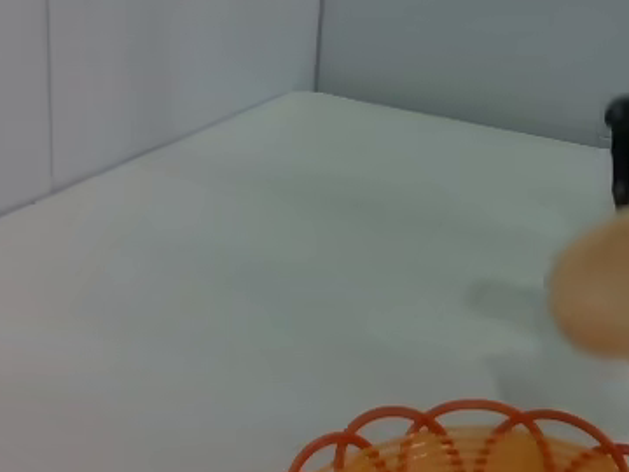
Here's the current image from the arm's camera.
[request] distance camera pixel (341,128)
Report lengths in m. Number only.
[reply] 0.90
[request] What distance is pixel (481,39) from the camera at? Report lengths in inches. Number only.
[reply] 37
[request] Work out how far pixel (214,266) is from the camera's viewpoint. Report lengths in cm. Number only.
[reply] 62
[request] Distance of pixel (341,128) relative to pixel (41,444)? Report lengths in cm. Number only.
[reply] 50
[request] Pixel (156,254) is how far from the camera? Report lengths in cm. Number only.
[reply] 63
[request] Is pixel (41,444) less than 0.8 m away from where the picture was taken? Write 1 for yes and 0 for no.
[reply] 1
